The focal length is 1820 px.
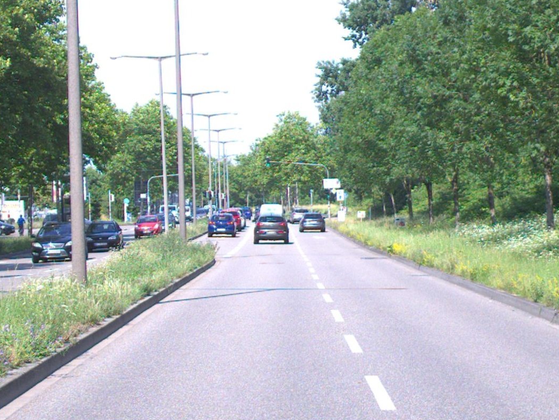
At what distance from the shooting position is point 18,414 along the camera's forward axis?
44.8ft

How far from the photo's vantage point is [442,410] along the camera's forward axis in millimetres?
14017

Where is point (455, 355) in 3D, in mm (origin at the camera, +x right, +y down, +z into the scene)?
(1890, 1549, 19452)

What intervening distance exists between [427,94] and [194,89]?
36.4ft

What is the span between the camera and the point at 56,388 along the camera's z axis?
618 inches

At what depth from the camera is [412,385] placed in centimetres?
1610

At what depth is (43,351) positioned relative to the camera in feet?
55.8

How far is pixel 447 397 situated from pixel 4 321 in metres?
5.34

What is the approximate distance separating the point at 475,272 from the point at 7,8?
133ft

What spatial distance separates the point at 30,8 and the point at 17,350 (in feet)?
208

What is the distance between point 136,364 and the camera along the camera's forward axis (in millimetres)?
18116

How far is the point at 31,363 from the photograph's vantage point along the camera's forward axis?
16.2 metres

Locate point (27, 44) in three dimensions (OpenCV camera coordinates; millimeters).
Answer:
(-10841, -7043, 78431)

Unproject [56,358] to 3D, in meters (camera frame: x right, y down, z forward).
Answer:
(-2.07, 1.37, 16.91)

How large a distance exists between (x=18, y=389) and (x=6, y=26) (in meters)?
64.1

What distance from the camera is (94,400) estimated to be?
1475 centimetres

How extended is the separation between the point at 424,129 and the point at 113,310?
47.5 m

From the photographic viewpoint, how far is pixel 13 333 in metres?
18.3
